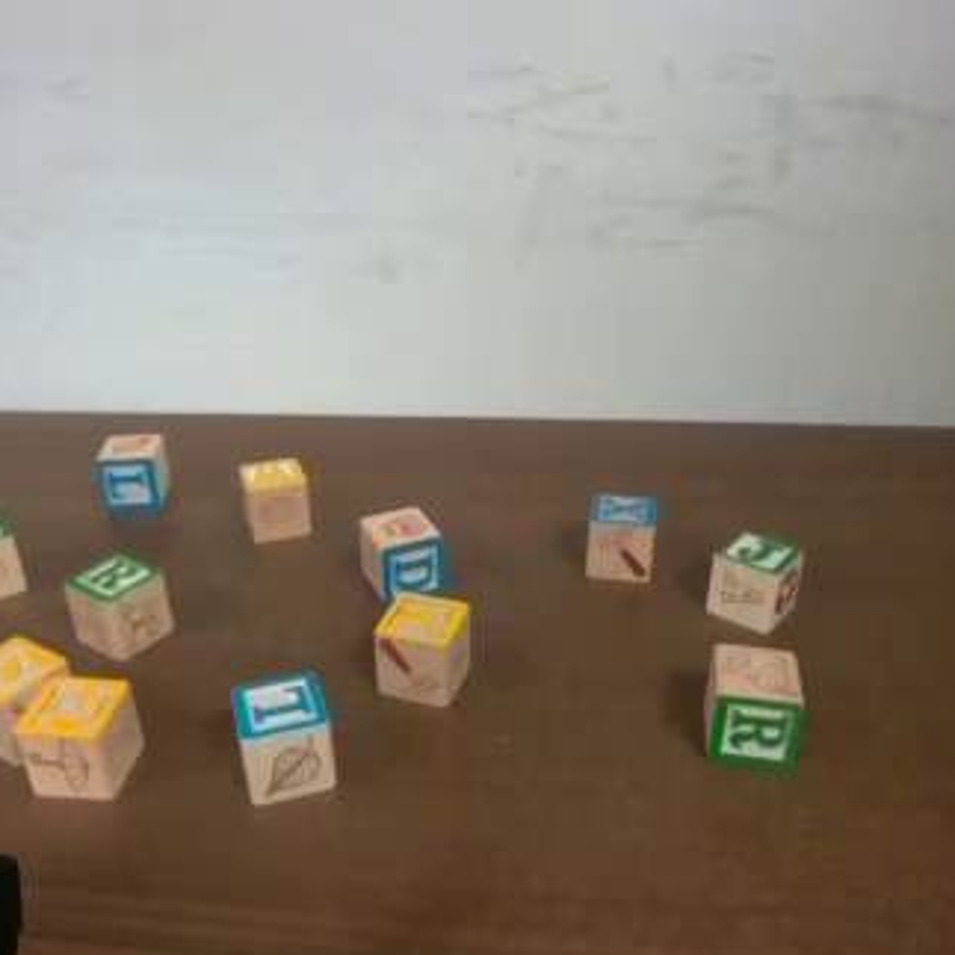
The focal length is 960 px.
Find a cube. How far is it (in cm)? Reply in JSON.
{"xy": [279, 708], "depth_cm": 33.1}
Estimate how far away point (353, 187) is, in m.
0.57
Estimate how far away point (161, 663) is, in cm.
40.4
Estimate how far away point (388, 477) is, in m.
0.55
